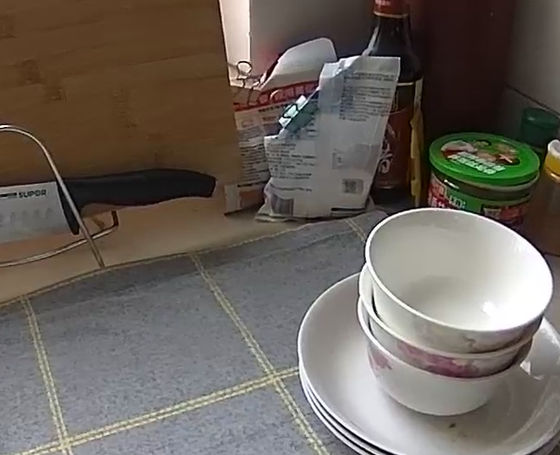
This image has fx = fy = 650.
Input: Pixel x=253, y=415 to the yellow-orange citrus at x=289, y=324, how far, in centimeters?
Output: I can't spot any yellow-orange citrus.
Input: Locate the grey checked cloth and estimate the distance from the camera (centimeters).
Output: x=161, y=397, 41.4 cm
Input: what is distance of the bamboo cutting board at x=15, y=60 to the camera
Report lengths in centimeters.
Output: 46.4 cm
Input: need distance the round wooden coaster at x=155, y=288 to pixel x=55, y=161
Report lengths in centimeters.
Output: The camera can't see the round wooden coaster from here.
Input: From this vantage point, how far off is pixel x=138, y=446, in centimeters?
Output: 37.9 cm
